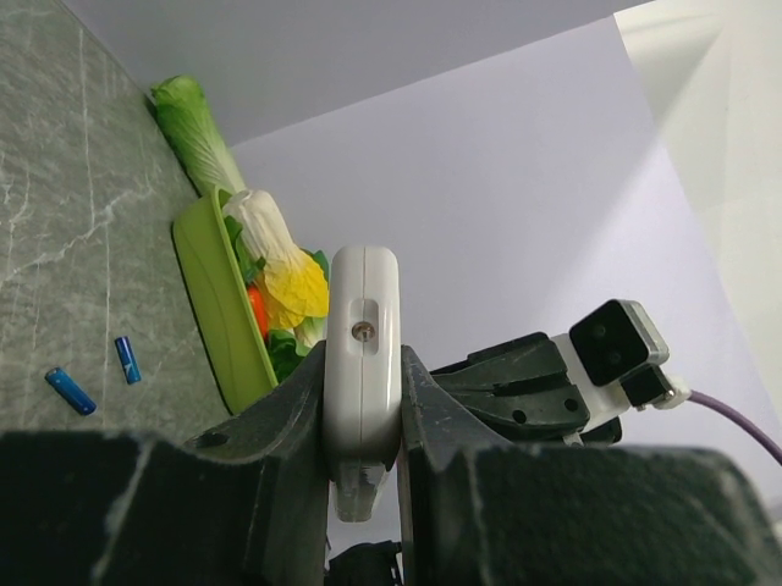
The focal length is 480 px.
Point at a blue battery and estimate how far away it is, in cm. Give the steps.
Location: (55, 377)
Edge pixels: (50, 371), (90, 411)
Size in the image = sqrt((90 - 50)^2 + (411 - 371)^2) = 57 px
Actual size: about 4.2 cm
Distance = focal length * actual size / size in the image = 480 * 4.2 / 57 = 35.4 cm
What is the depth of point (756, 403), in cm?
83.5
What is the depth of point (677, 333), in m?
0.845
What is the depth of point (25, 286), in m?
0.345
